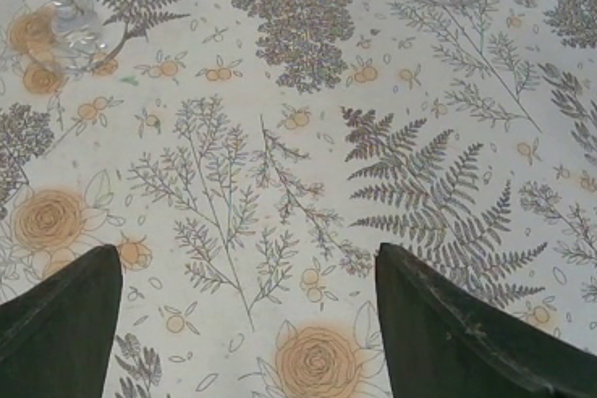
lateral gap to the patterned cloth at (293, 114): right: 2.6cm
fingertips to the patterned cloth at (293, 114) along approach axis: 21.1cm
